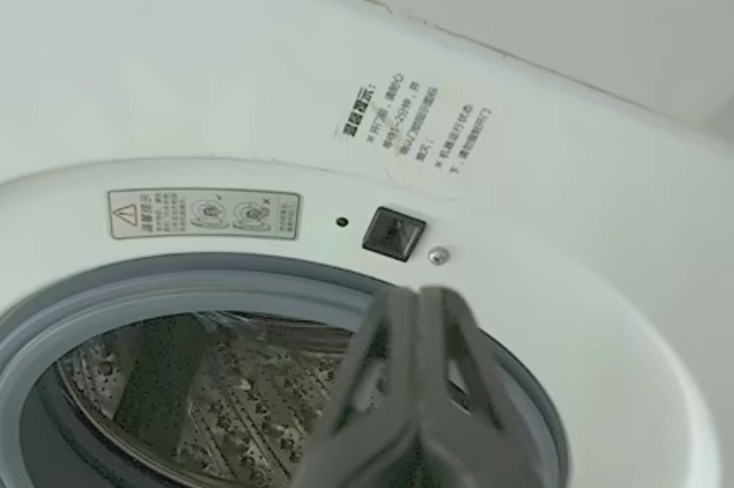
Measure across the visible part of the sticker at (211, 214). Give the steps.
Actual size: about 8.2 cm
Opposite edges: (108, 213), (298, 215)
Apparent size = sqrt((298 - 108)^2 + (215 - 213)^2) = 190 px
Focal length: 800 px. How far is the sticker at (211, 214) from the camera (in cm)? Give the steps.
Depth = focal length * actual size / apparent size = 800 * 8.2 / 190 = 34.5 cm
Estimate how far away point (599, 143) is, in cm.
29.3
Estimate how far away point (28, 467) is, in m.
0.48
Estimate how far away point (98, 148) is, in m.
0.30
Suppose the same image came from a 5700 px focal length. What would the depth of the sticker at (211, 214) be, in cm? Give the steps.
Depth = focal length * actual size / apparent size = 5700 * 8.2 / 190 = 246.0 cm
